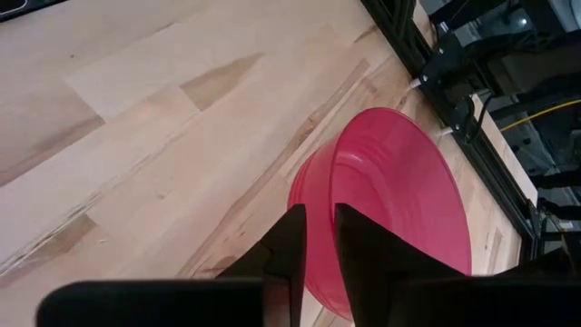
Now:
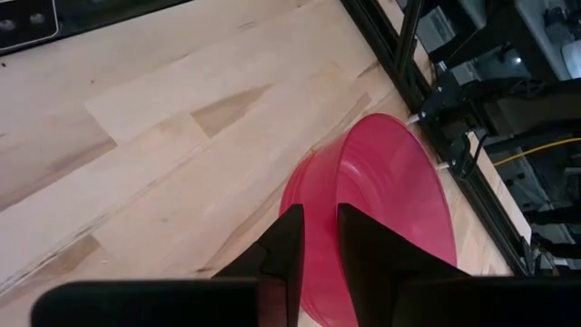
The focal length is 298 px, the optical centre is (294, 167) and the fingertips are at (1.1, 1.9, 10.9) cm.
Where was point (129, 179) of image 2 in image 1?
[120, 156]
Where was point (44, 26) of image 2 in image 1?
out of view
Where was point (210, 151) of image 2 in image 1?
[202, 124]
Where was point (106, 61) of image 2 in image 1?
[85, 33]
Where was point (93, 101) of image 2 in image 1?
[75, 76]
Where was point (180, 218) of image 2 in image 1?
[176, 194]
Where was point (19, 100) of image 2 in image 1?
out of view
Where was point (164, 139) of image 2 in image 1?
[153, 114]
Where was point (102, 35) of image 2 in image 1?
[78, 6]
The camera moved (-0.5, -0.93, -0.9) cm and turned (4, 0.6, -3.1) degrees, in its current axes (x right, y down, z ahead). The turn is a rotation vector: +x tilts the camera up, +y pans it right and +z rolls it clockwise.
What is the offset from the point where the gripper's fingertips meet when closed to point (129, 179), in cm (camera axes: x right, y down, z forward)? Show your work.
Match in image 1: (120, 156)
Lens distortion: small
Corrected for the turn = (120, 156) rotated by (-4, -0.6, 3.1) degrees = (116, 167)
Disparity in x = 116 - 129 = -13 px
Pixels from centre = 116 - 294 = -178 px
Depth = (focal length * move right - pixels from centre * move ahead) / disparity = (298 * (-0.5) - (-178) * (-0.9)) / (-13) = (-149 - 160.2) / (-13) = -309.2 / (-13) = 23.8 cm
Right of the camera: about -13.4 cm
Down from the camera: about 1.0 cm
Offset = (right, down, depth) - fingertips = (-13.4, 1.0, 23.8) - (1.1, 1.9, 10.9) = (-14.5, -0.9, 12.9) cm
Between the fingers? no
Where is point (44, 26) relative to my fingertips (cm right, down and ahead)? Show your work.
Match in image 1: out of view, so can't triangulate
Estimated depth: about 21.7 cm
Right of the camera: about -18.5 cm
Down from the camera: about -10.4 cm
Offset = (right, down, depth) - fingertips = (-18.5, -10.4, 21.7) - (1.1, 1.9, 10.9) = (-19.6, -12.3, 10.8) cm
Between the fingers? no
